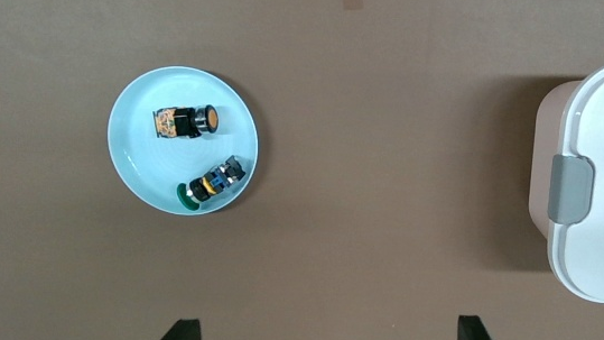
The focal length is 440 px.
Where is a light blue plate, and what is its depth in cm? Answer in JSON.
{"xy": [152, 164], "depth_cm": 55.5}
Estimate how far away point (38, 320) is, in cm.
60.6
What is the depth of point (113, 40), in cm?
52.7
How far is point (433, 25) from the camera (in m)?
0.519
